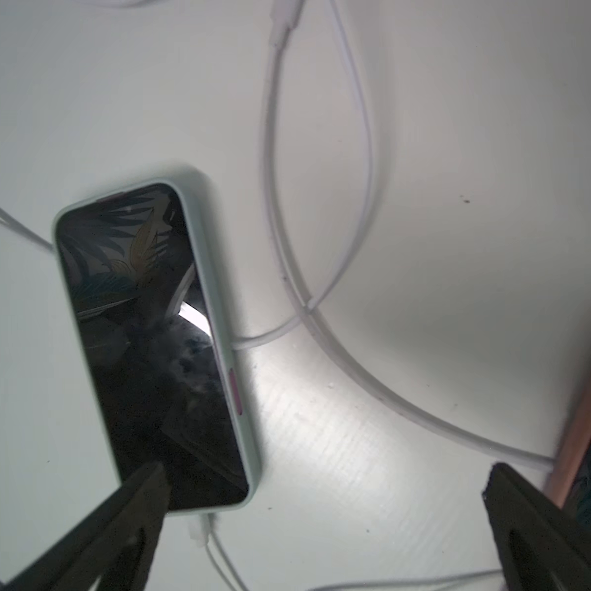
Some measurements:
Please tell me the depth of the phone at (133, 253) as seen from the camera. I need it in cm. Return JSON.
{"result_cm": 15.5}

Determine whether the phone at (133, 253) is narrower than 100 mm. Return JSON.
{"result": true}

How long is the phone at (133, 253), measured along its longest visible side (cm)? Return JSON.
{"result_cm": 14.8}

